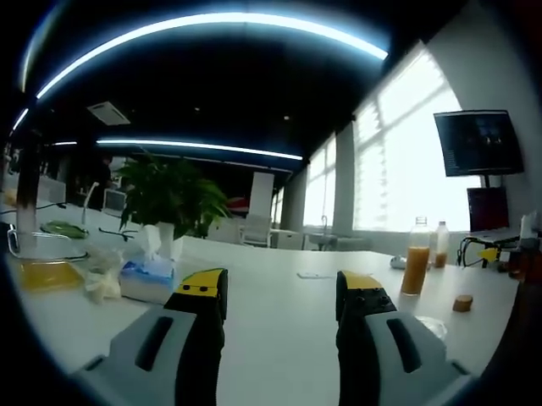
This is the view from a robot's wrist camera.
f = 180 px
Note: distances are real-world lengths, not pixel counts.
Tell me how far it is between the spot at pixel (311, 338) and the spot at pixel (344, 142). That's roughly 2.96 metres.
How far does the camera sit from the spot at pixel (311, 338)? Close to 0.19 metres.
The spot at pixel (399, 212) closer than 2 metres to the lens? yes
What is the depth value of the spot at pixel (316, 275)? The spot at pixel (316, 275) sits about 0.56 metres away.
What's the distance from my viewpoint to the spot at pixel (216, 134)? I'd estimate 3.63 metres.
Please give distance of the spot at pixel (306, 228) from the spot at pixel (399, 212). 2.79 metres
